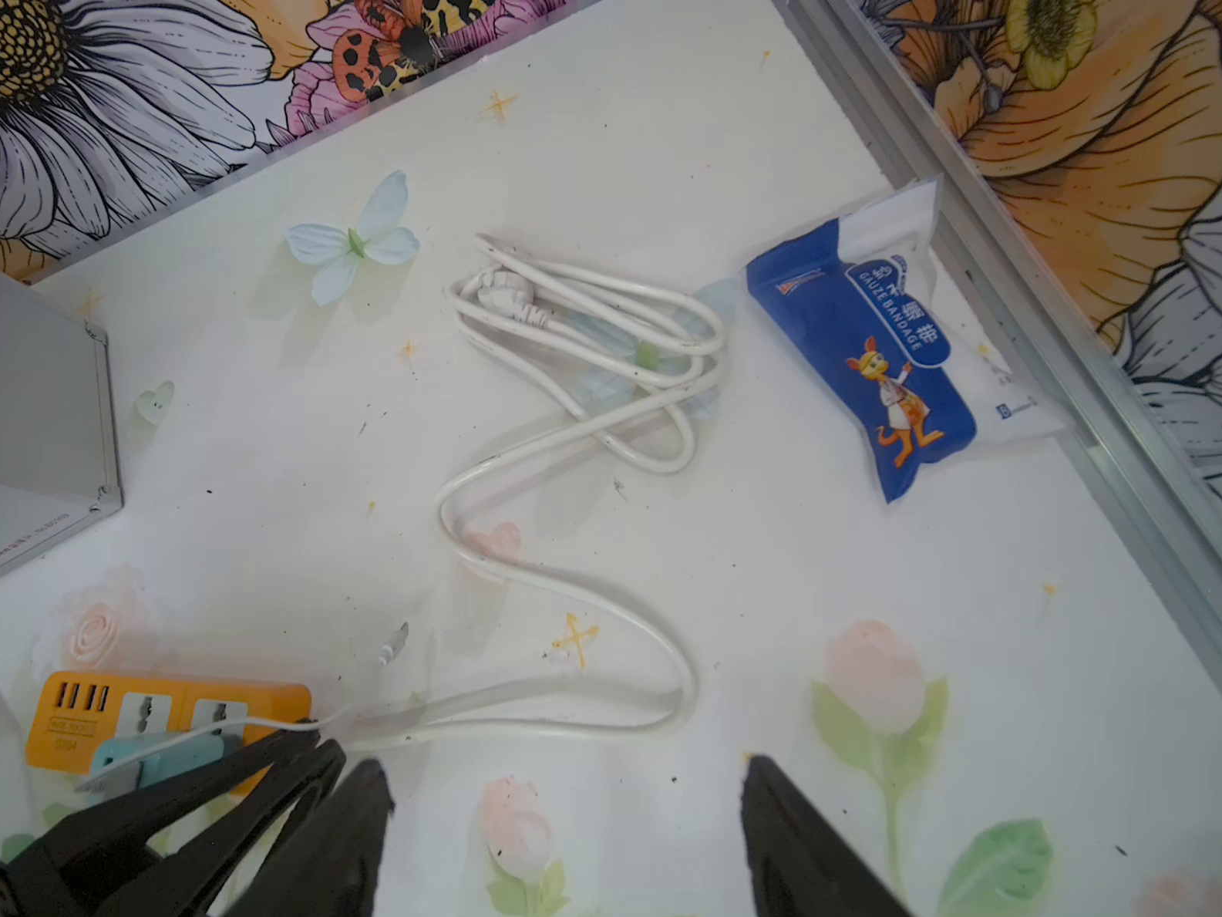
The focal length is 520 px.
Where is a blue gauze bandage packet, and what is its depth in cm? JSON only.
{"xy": [902, 355], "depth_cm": 24.8}
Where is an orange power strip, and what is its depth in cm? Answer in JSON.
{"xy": [95, 708], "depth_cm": 29.7}
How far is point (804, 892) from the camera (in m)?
0.070
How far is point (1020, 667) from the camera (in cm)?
23.5
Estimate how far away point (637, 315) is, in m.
0.312
